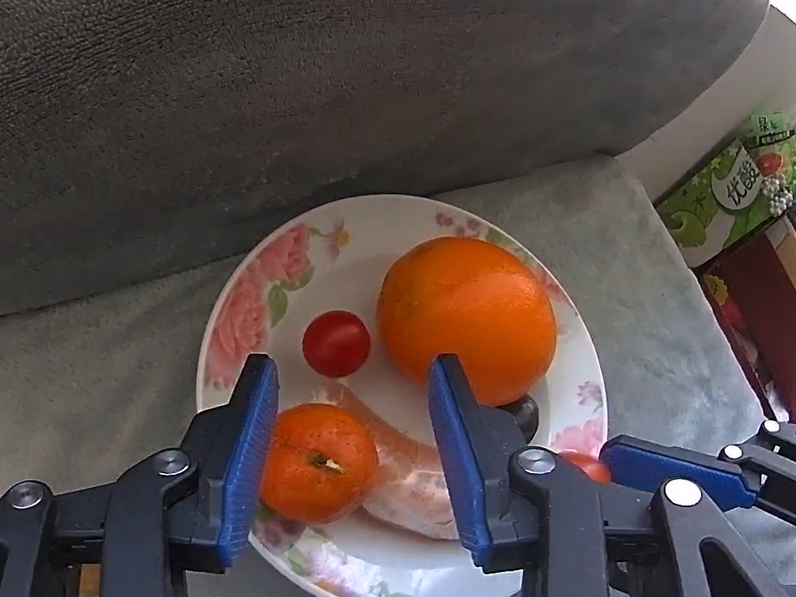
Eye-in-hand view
If you read the photo like a line of Hebrew text, does the floral plate near column 572, row 373 come after or before the middle? before
Imagine arms parked at each side of the frame. Which arm, left or right, would need to stretch more to reach the floral plate near column 572, row 373? left
